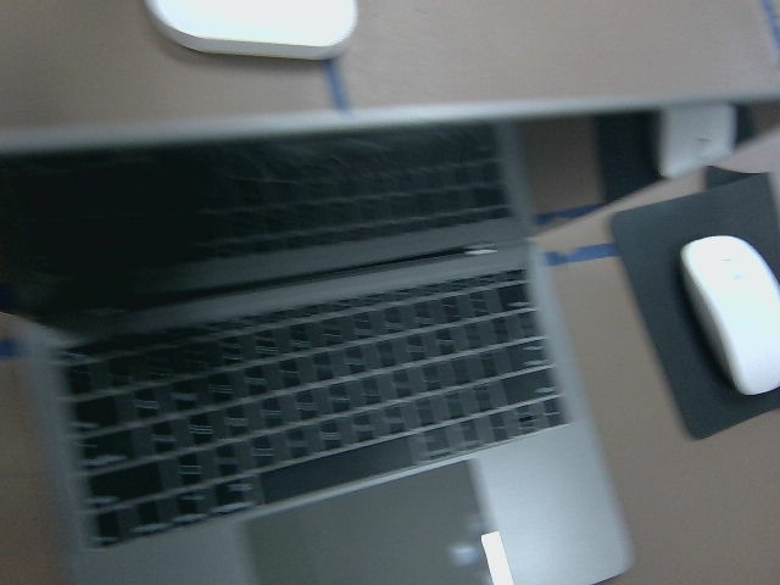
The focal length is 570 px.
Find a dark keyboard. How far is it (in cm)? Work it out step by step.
Pixel: (212, 419)
Edges: (78, 449), (542, 333)
Span in pixels = √((542 − 78)² + (449 − 333)²) = 478 px
Actual span ≈ 27.4 cm
Distance = focal length × actual span / span in pixels = 570 × 27.4 / 478 = 32.7 cm
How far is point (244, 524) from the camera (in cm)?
30.0
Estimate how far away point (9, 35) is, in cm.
32.2
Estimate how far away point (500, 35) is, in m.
0.409
